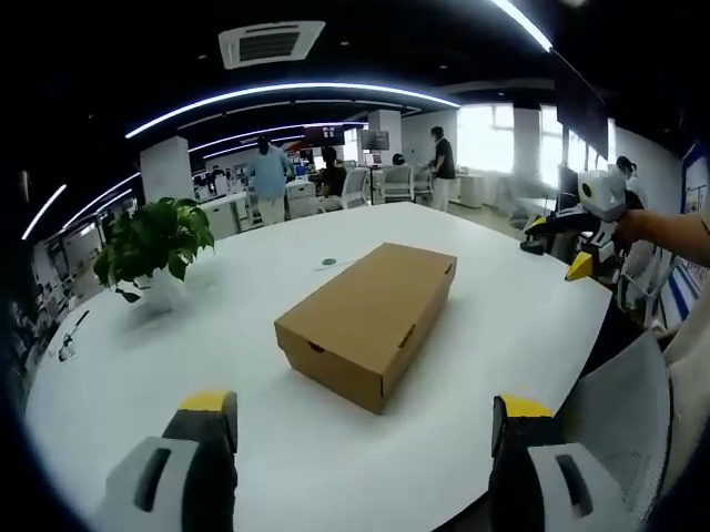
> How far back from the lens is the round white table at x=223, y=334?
The depth is 15.5 inches.
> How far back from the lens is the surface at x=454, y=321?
The depth is 15.7 inches.
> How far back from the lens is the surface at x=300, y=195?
The depth is 110.0 inches.
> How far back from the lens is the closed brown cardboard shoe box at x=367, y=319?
The depth is 10.9 inches.
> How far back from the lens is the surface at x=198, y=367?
The depth is 12.5 inches.
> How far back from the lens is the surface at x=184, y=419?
The depth is 2.5 inches.
